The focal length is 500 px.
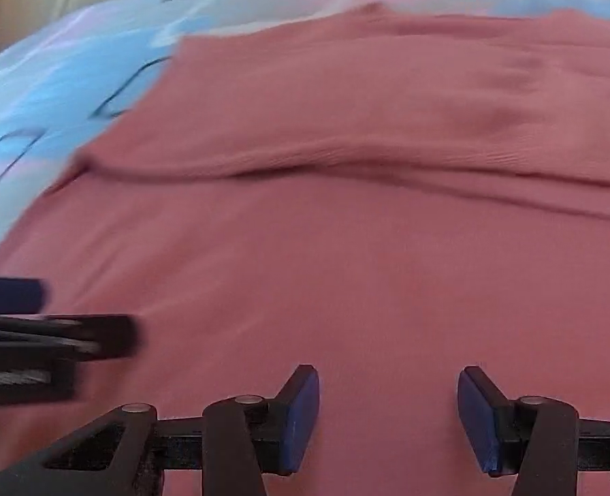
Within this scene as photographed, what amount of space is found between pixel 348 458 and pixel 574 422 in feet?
0.297

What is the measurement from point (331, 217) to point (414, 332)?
0.254ft

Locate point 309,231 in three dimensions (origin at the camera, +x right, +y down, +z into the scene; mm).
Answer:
(2, -8, 235)

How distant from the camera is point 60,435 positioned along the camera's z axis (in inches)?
7.45

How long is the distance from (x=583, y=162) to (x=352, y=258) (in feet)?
0.389

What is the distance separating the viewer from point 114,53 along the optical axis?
57.5 centimetres

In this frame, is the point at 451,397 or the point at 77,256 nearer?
the point at 451,397

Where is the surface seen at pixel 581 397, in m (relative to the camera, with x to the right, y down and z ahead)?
(0.089, 0.049, 0.142)

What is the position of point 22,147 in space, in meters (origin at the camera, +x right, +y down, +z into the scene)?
(-0.296, -0.101, 0.456)

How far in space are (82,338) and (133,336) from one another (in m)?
0.028

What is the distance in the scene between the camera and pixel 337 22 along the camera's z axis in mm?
411

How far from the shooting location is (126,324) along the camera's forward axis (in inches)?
7.82

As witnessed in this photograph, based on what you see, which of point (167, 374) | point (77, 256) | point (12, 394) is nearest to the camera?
point (12, 394)

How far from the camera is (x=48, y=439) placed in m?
0.190

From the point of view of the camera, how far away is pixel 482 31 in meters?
0.336

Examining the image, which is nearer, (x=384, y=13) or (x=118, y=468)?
(x=118, y=468)

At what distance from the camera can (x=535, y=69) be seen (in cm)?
27.1

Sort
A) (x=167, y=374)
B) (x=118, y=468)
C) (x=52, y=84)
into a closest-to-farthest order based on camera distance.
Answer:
1. (x=118, y=468)
2. (x=167, y=374)
3. (x=52, y=84)

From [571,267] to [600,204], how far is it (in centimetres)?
4.0

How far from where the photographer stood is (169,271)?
24.3cm

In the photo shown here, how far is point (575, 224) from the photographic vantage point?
19.2 cm

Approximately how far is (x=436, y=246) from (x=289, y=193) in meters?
0.087
